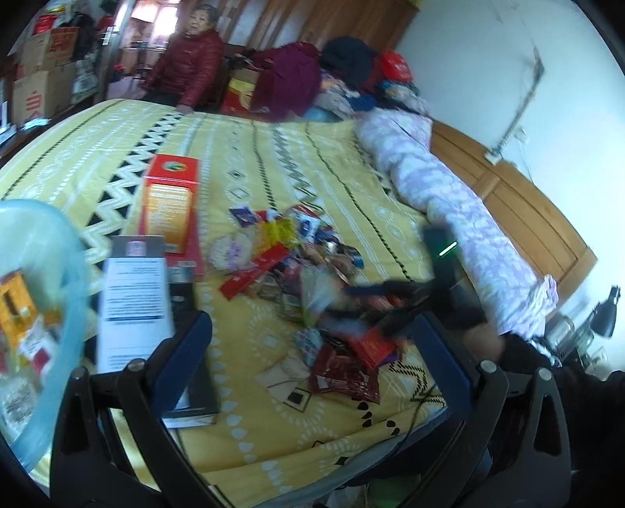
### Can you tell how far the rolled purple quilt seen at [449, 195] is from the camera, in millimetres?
864 millimetres

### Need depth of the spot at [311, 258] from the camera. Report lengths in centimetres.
42.1 centimetres

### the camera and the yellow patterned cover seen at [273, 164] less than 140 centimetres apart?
yes

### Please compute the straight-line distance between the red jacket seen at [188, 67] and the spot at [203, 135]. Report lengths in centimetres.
72.4 centimetres

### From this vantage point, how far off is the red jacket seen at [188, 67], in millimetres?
963 millimetres

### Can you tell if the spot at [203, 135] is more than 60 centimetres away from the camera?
yes

